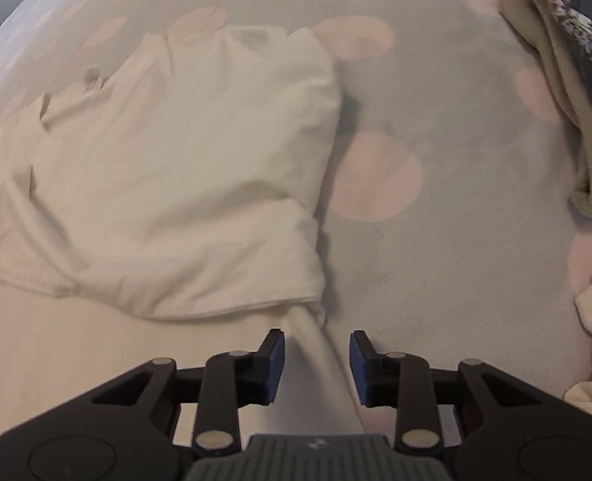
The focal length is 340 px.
At what distance from the camera does the spot at pixel 244,30 appear?
Answer:
28.4cm
Which is farther from the spot the photo was taken from, the spot at pixel 495,318 or the spot at pixel 20,289?
Answer:
the spot at pixel 20,289
What's nearer the camera in this picture, the spot at pixel 391,95 or the spot at pixel 526,191?
Answer:
the spot at pixel 526,191
From the camera, how far is the spot at pixel 468,309?
Answer:
18.0cm
Distance, the spot at pixel 468,309 to the spot at pixel 198,41?
Answer:
33.6cm
Estimate, in the real 3D scene, the distance from the spot at pixel 244,30 to the spot at pixel 20,289.
Answer:
31.3cm
Estimate how far from the lens the spot at pixel 198,41 is.
Answer:
30.5cm
